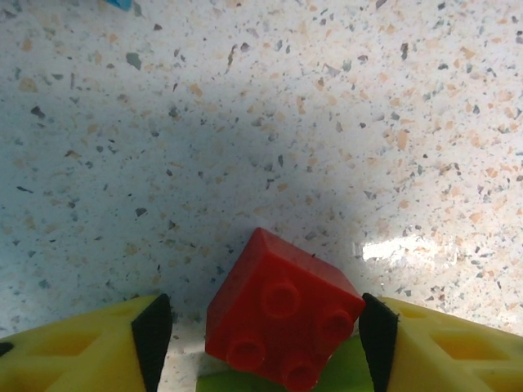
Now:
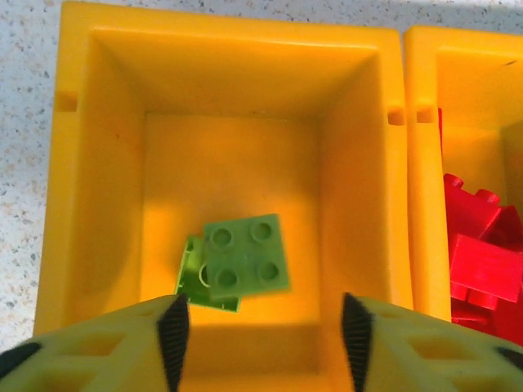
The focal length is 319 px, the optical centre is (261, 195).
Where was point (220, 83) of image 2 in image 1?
out of view
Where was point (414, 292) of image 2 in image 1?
out of view
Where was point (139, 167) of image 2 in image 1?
out of view
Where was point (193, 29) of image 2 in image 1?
out of view
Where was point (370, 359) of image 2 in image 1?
on the gripper
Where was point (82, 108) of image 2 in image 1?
out of view
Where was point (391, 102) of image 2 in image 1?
out of view
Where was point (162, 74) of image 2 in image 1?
out of view
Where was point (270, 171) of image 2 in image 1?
out of view
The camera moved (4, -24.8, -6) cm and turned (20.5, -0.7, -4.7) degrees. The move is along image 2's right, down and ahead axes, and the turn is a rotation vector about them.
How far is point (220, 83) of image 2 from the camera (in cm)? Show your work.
Match in image 1: out of view, so can't triangulate
Estimated depth ≈ 14.5 cm
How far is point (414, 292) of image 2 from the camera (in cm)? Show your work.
Match in image 1: out of view, so can't triangulate
Estimated depth ≈ 10.7 cm
